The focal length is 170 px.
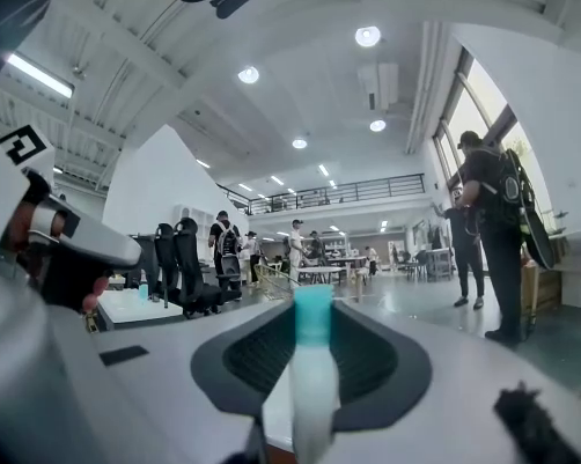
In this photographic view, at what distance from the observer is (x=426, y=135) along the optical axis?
4.039 m

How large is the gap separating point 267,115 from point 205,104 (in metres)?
2.234

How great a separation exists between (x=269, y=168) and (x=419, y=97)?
6.296 m

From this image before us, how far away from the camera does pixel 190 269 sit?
4.762 ft

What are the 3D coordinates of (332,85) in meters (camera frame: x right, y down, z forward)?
(1.076, -4.152, 3.823)

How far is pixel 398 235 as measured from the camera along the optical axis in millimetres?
5530

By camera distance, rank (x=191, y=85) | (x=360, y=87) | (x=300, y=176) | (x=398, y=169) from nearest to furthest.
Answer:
(x=191, y=85) → (x=360, y=87) → (x=398, y=169) → (x=300, y=176)

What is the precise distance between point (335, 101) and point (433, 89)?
2.863 m

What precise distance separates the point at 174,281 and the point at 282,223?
540.3 cm

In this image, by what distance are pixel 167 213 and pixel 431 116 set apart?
7047 mm

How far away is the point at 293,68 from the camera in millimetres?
3497

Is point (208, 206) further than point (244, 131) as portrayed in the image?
No

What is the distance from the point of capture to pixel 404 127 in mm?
4620

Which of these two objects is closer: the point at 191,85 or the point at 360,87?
the point at 191,85

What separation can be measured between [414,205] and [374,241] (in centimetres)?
196.7

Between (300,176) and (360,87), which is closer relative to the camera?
(360,87)

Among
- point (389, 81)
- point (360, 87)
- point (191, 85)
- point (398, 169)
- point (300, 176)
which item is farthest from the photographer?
point (300, 176)

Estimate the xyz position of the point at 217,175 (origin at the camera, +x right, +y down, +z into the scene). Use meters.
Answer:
(-3.923, -2.901, 8.669)

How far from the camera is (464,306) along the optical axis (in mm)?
1487

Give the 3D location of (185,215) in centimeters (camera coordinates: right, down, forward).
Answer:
(-238.5, -32.9, 372.7)

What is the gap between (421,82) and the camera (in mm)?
2521

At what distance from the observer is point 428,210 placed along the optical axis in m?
4.713

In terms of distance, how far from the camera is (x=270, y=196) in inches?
314.25
